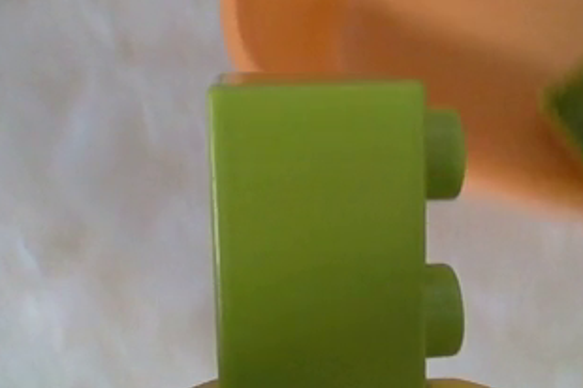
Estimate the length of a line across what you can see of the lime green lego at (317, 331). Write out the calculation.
Real size ≈ 2.3 cm
Opposite edges: (219, 331), (461, 331)
Size in the image = 461 - 219 = 242 px
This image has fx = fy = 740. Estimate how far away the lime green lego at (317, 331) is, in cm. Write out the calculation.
Distance = focal length × real size / size in the image = 740 × 2.3 / 242 = 7.0 cm
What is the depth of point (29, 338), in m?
0.298
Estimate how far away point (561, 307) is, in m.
0.230
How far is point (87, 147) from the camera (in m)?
0.305
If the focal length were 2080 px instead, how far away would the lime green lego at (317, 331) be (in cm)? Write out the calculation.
Distance = focal length × real size / size in the image = 2080 × 2.3 / 242 = 19.8 cm
